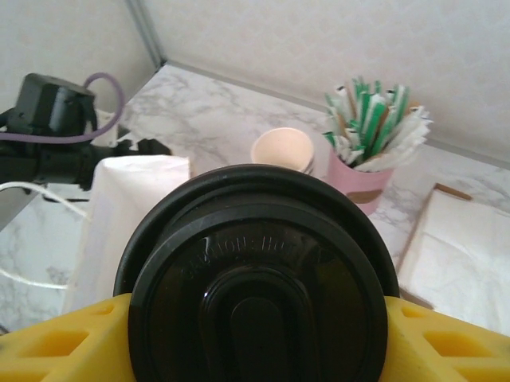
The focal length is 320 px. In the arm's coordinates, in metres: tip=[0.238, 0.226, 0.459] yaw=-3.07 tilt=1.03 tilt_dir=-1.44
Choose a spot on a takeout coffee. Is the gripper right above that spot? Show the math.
Takeout coffee: at (255, 263)
Where the gripper would land: (256, 312)
Offset right in the picture ≈ 0.002 m
Offset up in the picture ≈ 0.007 m
Picture right, in the arm's axes = (cos(yaw), sin(yaw)) = (cos(-3.07), sin(-3.07)) = (-0.997, -0.072)
Picture up, in the arm's axes = (-sin(yaw), cos(yaw)) = (0.072, -0.997)
Move = offset right × picture right + offset up × picture up = 0.002 × (-0.997, -0.072) + 0.007 × (0.072, -0.997) = (-0.001, -0.007) m
New position = tip + move = (0.238, 0.226) + (-0.001, -0.007) = (0.237, 0.219) m
Distance to move = √((-0.001)² + (-0.007)²) = 0.007 m
Lined up (within 0.02 m)? 0.007 < 0.02, so yes
